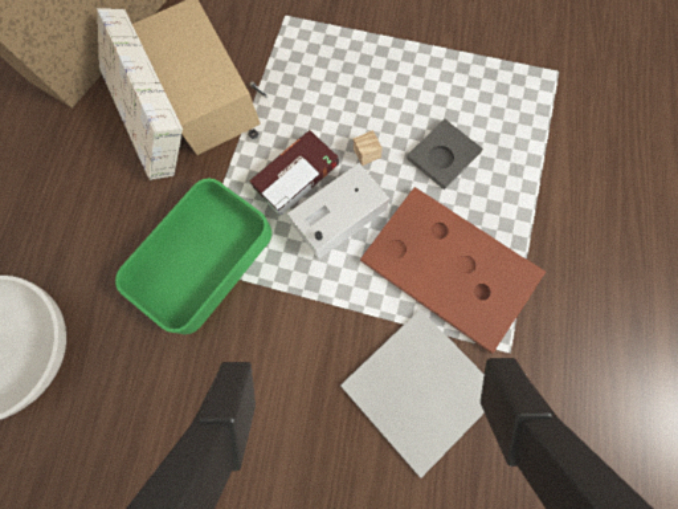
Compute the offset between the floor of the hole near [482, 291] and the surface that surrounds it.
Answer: 8 mm.
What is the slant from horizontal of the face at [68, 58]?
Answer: 90°.
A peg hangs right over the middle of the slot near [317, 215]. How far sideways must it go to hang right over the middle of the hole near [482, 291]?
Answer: 174 mm.
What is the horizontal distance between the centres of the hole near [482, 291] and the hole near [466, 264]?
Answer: 30 mm.
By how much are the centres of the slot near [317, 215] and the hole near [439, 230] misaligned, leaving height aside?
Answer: 122 mm.
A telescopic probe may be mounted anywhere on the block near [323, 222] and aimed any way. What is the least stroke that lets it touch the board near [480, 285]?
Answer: 10 mm.
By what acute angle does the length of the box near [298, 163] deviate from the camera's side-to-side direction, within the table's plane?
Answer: 43°.
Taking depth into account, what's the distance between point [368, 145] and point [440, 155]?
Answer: 80 mm.
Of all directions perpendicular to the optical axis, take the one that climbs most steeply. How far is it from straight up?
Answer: 75°.
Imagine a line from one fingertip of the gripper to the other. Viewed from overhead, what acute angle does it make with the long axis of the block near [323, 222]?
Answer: 36°.
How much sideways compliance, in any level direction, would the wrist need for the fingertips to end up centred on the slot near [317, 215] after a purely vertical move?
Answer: 153 mm.
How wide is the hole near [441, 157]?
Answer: 27 mm.
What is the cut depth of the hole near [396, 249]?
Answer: 3 mm.
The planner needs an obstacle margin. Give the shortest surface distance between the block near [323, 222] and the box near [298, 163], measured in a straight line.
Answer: 14 mm.
